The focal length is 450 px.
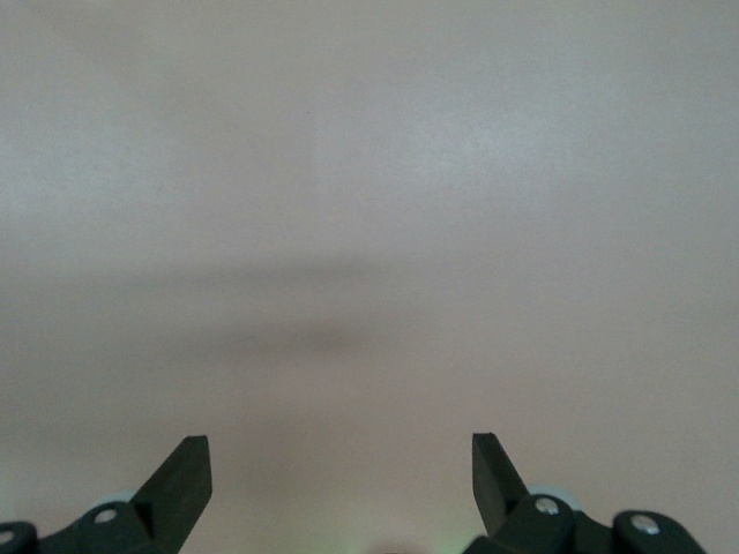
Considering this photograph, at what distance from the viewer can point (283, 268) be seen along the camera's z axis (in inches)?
24.42

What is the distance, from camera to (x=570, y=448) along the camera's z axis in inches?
24.92

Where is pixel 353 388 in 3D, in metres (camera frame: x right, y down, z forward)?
(-0.027, 0.157, 0.642)

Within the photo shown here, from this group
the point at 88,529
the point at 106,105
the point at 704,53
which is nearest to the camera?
the point at 88,529

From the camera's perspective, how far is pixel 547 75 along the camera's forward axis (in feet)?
1.818

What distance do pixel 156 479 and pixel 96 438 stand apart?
701mm

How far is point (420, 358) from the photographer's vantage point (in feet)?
2.057

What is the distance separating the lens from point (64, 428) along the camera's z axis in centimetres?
68.9

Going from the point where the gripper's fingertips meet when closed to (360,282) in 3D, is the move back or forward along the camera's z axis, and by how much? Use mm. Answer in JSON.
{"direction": "forward", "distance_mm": 452}

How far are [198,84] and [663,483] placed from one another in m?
0.849

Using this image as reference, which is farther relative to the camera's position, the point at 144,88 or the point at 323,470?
the point at 323,470

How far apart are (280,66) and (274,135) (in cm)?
8.8

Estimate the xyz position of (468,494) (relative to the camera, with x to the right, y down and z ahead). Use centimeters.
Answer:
(14.1, 31.8, 65.5)

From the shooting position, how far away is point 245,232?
61.5cm

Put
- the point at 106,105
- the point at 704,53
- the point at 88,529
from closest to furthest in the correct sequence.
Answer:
the point at 88,529
the point at 704,53
the point at 106,105

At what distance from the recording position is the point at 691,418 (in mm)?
613

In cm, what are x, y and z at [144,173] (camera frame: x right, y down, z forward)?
(-31.4, -14.5, 61.2)

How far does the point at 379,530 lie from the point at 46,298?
1.991ft

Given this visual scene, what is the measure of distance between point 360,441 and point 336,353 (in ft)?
0.453

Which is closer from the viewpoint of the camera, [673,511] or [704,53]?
[704,53]

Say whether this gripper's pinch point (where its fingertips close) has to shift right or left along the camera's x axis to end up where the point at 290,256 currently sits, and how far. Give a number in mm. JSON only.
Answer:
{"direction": "left", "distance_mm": 102}

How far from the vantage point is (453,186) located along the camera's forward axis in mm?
585

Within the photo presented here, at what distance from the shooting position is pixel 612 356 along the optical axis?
60.7cm

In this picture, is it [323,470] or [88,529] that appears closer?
[88,529]

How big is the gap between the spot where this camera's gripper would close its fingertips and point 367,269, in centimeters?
45.4

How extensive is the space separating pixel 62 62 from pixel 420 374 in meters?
0.646

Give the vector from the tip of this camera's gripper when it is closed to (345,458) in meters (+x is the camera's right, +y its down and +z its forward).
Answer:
(-0.029, 0.207, 0.497)
